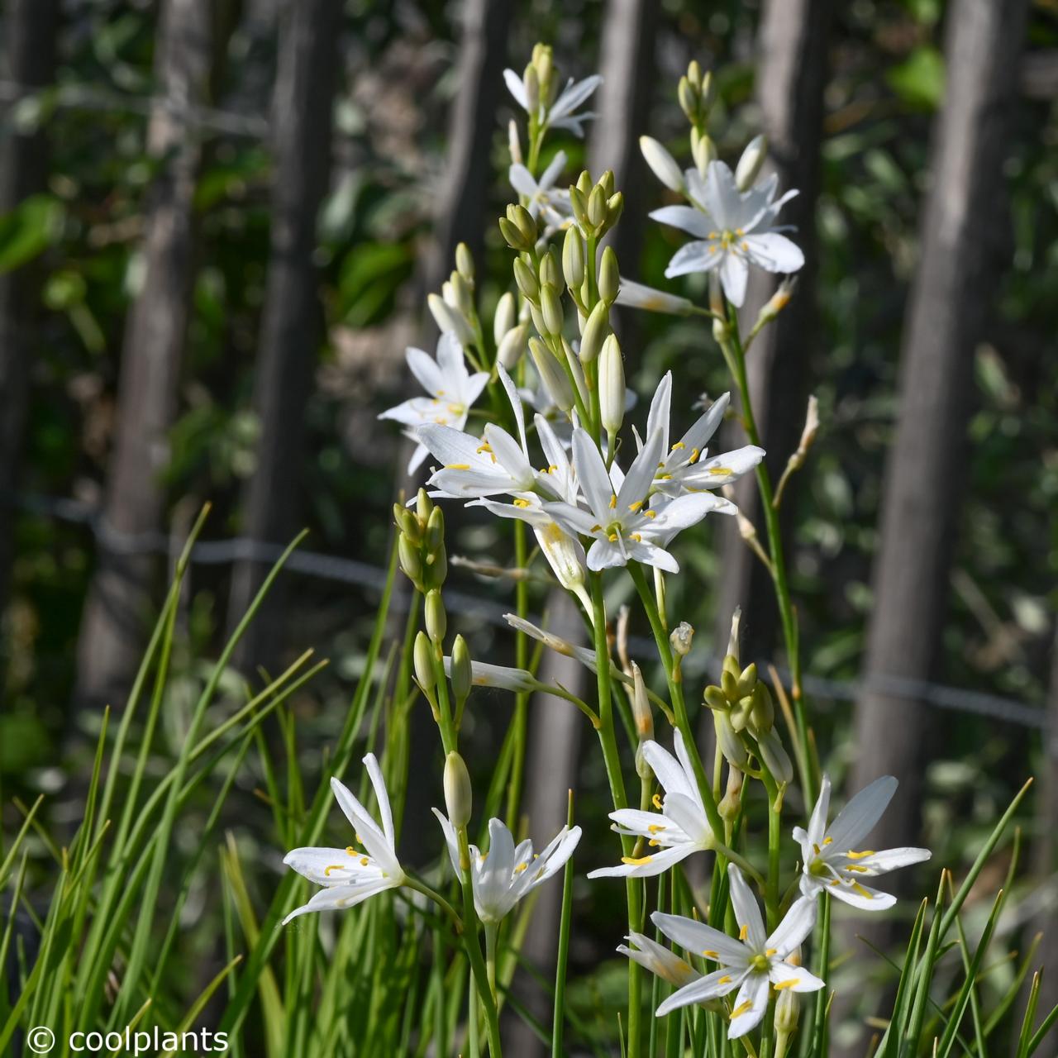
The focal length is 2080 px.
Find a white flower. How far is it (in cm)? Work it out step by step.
Position in the image: (626, 509)
Edge pixels: (578, 482), (677, 532)
Apparent size = sqrt((677 - 578)**2 + (532 - 482)**2) = 111 px
Actual size ~ 2.3 cm
Depth = focal length * actual size / apparent size = 2080 * 2.3 / 111 = 43.1 cm
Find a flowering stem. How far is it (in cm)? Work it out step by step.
Position in the image: (774, 542)
Edge pixels: (728, 309), (812, 800)
Apparent size = sqrt((812 - 728)**2 + (800 - 309)**2) = 498 px
Actual size ~ 12.6 cm
Depth = focal length * actual size / apparent size = 2080 * 12.6 / 498 = 52.6 cm
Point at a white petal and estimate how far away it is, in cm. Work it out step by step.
Position in the image: (702, 939)
Edge pixels: (650, 915), (748, 960)
Apparent size = sqrt((748 - 650)**2 + (960 - 915)**2) = 108 px
Actual size ~ 2.2 cm
Depth = focal length * actual size / apparent size = 2080 * 2.2 / 108 = 42.4 cm
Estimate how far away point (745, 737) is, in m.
0.437
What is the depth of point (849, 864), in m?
0.443
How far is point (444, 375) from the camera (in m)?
0.582
